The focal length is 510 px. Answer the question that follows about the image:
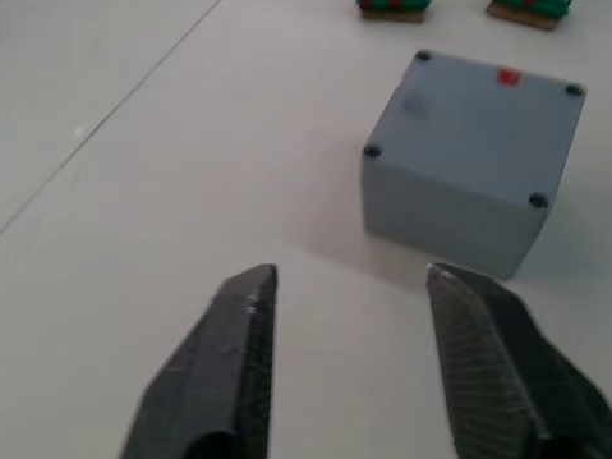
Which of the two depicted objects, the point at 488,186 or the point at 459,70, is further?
the point at 459,70

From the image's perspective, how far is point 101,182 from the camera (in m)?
0.298

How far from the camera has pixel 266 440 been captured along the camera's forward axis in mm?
69

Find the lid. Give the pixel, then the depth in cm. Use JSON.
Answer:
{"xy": [491, 101], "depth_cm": 21.6}

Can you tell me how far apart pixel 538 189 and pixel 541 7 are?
18.2 cm

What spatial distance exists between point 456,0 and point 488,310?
1.062 feet

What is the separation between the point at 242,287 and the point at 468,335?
0.036 m

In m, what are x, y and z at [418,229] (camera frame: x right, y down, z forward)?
(0.051, 0.000, 0.230)

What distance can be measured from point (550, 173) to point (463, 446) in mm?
146

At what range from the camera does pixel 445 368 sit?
0.288 feet

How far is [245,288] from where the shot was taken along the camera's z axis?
81mm

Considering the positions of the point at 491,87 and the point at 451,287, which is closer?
the point at 451,287

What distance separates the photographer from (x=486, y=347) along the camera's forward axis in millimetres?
69

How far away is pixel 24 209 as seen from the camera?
0.965ft

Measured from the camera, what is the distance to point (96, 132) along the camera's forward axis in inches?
12.64

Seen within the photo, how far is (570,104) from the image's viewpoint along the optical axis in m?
0.211

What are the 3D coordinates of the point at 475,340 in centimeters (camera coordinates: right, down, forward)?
(2.5, 1.6, 7.3)

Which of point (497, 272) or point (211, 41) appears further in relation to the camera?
point (211, 41)
